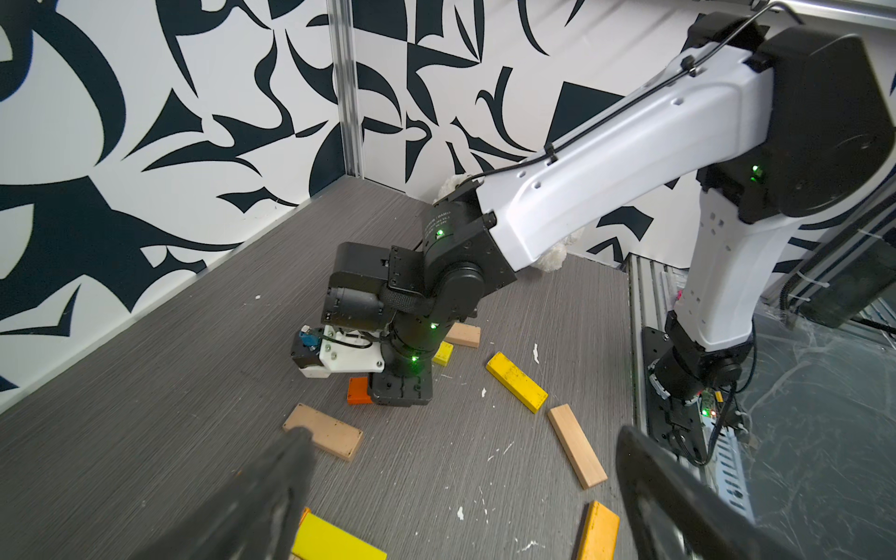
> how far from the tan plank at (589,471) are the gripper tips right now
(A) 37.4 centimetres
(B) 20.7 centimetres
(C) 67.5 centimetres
(A)
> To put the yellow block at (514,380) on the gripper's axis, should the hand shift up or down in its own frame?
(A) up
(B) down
(B)
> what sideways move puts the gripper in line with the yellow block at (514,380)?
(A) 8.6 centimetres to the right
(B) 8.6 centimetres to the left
(A)
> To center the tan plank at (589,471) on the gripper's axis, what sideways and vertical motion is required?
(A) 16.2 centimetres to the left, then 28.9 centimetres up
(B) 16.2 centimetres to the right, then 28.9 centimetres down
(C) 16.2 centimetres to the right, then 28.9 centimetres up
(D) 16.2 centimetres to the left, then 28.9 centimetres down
(B)
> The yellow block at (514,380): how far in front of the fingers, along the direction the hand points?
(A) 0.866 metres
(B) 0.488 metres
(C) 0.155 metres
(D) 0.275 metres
(D)
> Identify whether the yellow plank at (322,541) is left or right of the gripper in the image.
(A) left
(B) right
(A)
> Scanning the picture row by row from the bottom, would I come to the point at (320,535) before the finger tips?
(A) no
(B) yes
(B)
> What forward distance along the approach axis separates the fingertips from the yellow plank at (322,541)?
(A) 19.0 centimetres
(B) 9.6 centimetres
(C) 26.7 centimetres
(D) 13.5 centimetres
(B)
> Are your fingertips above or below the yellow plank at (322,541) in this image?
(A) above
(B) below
(A)
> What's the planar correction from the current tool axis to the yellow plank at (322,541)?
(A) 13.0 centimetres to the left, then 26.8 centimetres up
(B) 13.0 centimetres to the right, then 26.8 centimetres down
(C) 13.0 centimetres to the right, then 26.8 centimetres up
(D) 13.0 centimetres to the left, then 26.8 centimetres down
(D)
